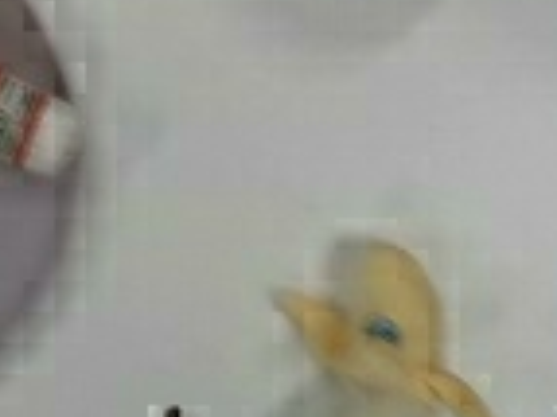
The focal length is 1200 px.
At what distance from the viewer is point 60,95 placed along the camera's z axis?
56.3cm

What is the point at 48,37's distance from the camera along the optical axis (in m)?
0.565

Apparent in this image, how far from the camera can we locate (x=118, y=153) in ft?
1.883

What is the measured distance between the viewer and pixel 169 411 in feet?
1.822

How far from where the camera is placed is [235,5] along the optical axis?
0.586 meters

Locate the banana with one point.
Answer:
(379, 344)
